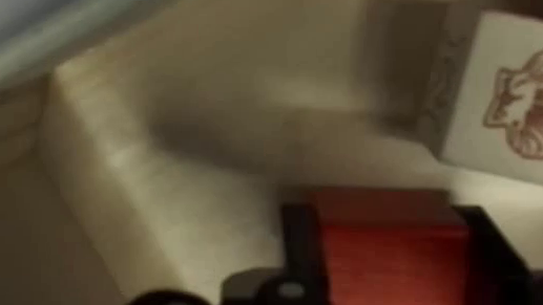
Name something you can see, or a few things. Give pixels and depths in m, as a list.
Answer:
- orange cube [395, 292]: 0.155 m

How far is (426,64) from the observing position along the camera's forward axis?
0.176m

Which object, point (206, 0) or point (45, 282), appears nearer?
point (45, 282)

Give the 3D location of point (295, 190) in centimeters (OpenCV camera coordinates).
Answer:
(0.6, 0.9, 18.2)

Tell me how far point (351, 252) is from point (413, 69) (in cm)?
4.8

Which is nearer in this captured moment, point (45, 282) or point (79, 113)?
point (45, 282)

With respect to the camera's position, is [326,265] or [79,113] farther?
[79,113]

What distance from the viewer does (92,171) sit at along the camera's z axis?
0.180 metres

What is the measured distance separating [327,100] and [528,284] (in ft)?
0.216

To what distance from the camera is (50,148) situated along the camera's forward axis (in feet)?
0.586

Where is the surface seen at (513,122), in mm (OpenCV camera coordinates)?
(46, -6, 149)

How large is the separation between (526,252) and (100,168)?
0.337 ft

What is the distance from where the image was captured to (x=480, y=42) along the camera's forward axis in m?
0.146

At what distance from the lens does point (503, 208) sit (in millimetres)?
183

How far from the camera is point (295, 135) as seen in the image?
17.9 cm

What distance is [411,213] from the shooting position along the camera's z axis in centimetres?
16.4

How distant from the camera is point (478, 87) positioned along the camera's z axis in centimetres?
14.8

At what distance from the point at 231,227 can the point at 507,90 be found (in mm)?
72
